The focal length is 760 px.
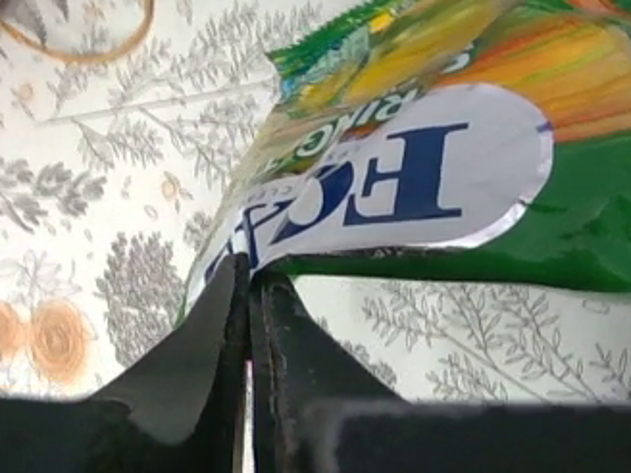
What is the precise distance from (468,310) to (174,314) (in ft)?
0.428

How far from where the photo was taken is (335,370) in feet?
0.292

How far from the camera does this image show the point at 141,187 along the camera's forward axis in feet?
1.116

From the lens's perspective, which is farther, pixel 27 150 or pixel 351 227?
pixel 27 150

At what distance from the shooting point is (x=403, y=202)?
4.70 inches

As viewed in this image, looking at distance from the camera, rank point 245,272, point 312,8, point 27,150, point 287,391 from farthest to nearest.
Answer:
point 27,150 > point 312,8 > point 245,272 > point 287,391

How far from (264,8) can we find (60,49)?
119 millimetres

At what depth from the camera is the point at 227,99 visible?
31.9 centimetres

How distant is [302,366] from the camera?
0.090 metres

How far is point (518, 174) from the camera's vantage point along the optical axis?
4.41 inches

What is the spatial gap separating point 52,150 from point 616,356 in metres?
0.266

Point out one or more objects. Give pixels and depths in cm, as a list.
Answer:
- green candy packet [499,149]: 11.7 cm

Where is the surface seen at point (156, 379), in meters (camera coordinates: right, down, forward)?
(-0.018, 0.016, 0.085)

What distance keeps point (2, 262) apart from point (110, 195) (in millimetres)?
81

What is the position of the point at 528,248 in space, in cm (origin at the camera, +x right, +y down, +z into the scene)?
(2.9, 0.2, 10.6)

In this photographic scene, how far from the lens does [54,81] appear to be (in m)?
0.365

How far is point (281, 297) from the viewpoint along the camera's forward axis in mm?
118

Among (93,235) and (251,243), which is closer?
(251,243)
